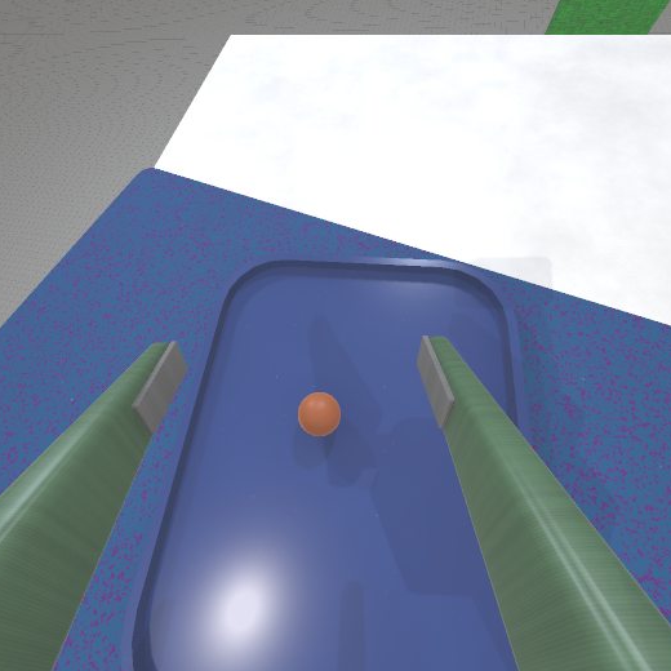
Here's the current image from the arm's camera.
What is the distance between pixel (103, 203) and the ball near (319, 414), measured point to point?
2.015 m
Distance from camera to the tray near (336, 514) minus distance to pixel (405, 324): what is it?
-0.040 m
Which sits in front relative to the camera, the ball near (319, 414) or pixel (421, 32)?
the ball near (319, 414)
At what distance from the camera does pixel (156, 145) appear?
1.724 m
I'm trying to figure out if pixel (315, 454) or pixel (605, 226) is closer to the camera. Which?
pixel (315, 454)
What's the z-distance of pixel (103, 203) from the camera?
1.581 m
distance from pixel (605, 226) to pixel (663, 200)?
0.053 m
